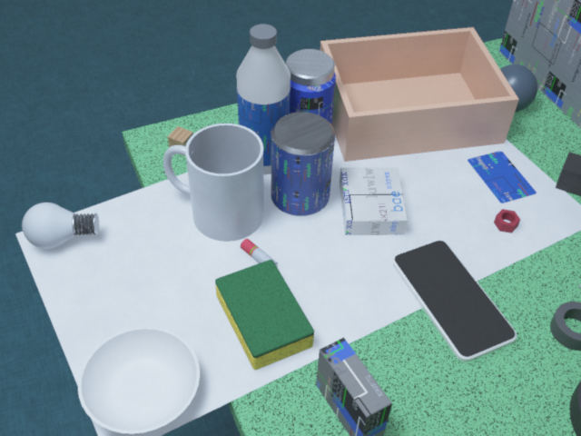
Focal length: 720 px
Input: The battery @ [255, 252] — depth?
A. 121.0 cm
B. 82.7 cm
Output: B
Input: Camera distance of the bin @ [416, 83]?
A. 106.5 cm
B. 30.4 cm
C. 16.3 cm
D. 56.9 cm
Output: A
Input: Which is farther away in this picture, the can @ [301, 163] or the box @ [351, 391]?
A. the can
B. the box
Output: A
